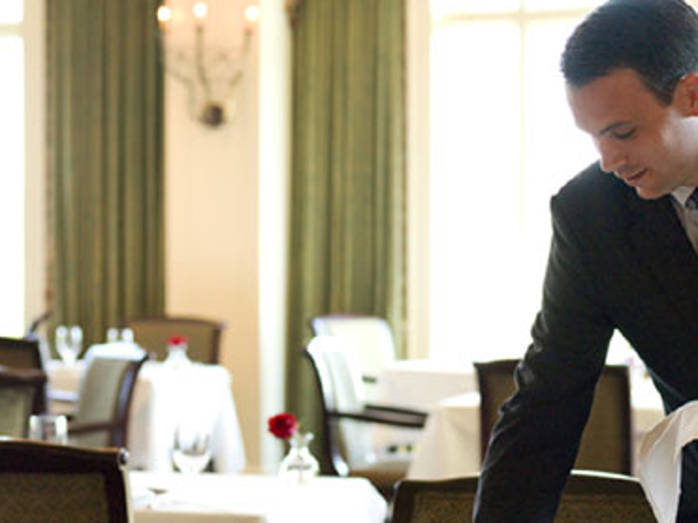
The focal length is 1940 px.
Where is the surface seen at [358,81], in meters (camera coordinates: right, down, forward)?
(0.05, -0.95, 10.34)

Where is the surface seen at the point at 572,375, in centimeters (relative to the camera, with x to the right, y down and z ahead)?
(32, 16, 276)

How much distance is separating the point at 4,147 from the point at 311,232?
6.00 ft

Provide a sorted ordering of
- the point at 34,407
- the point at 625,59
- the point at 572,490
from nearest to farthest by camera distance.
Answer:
the point at 625,59 → the point at 572,490 → the point at 34,407

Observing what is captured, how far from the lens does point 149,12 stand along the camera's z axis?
10.5 m

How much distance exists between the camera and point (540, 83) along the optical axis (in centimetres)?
1025

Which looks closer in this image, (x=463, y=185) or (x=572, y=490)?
(x=572, y=490)

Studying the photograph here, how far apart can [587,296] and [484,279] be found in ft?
25.1

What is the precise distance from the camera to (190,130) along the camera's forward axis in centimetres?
1022

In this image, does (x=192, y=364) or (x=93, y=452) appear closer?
(x=93, y=452)

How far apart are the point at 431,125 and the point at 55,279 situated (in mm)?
2215

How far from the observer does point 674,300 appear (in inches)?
102

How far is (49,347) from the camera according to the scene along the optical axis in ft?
34.9

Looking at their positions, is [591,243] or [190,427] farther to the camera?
[190,427]

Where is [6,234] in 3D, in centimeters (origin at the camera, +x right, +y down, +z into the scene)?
(-191, -15, 1078)

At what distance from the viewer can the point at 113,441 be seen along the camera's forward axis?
6.84 metres

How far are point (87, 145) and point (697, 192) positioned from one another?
27.0 ft

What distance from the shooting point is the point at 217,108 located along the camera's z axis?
33.2 ft

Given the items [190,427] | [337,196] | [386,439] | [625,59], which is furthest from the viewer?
[337,196]

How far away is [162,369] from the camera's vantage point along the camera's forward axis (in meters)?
8.16

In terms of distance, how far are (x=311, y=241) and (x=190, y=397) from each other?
2.54 meters

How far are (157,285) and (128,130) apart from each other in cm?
86

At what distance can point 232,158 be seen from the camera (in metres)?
10.2
